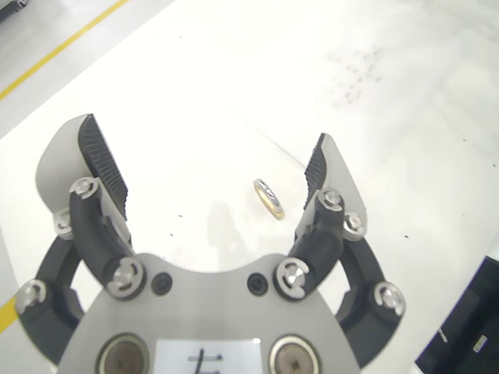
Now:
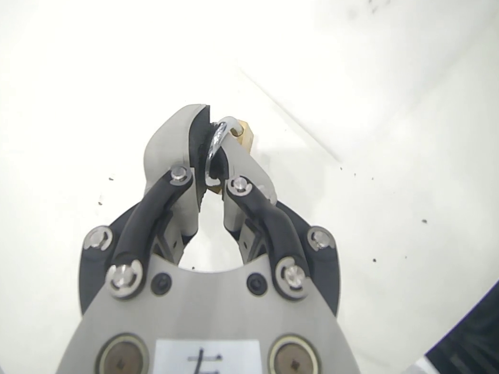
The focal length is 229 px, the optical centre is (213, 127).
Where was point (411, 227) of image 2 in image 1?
[397, 240]
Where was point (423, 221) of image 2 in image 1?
[405, 236]
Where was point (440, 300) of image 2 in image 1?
[430, 297]
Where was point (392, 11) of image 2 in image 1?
[361, 102]
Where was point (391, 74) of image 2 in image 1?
[365, 140]
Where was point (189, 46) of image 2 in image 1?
[234, 123]
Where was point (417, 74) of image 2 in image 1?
[382, 139]
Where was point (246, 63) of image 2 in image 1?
[272, 134]
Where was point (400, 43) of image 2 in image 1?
[368, 121]
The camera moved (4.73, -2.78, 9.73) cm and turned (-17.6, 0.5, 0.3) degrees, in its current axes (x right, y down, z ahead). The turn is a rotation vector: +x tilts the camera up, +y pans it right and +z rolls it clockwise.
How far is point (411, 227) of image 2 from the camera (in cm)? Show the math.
Match in image 1: (397, 240)
Lens distortion: too large to triangulate
Depth ≈ 15.5 cm
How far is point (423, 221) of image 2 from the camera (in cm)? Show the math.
Match in image 1: (405, 236)
Lens distortion: too large to triangulate
Depth ≈ 15.3 cm
